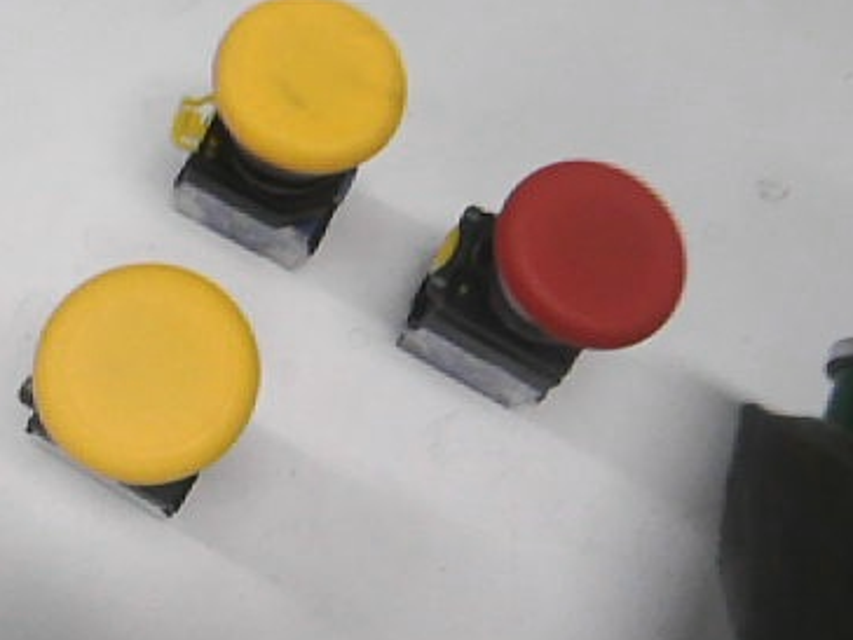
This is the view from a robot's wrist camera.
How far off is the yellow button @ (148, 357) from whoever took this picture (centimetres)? Around 19.6 centimetres
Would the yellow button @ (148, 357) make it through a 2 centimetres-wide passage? Nope
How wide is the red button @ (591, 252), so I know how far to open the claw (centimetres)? Around 3.8 centimetres
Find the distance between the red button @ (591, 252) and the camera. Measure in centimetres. Around 22.0 centimetres
